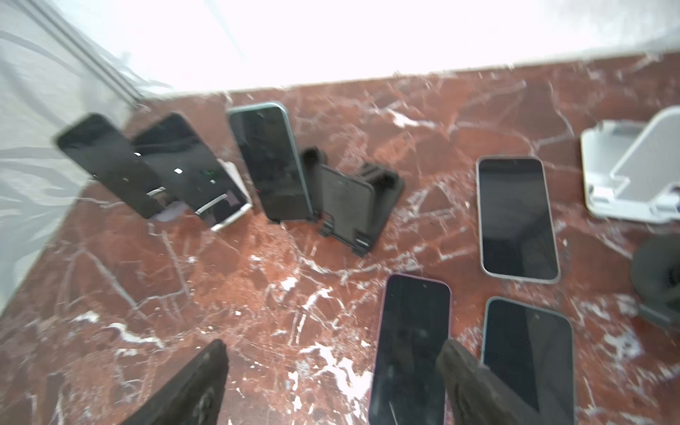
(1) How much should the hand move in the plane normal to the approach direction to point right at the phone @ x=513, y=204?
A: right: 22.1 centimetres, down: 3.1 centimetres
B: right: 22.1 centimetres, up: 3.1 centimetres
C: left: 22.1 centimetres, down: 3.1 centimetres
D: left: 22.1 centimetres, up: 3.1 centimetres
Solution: A
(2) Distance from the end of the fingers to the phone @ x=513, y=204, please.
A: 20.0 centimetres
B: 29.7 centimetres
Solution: B
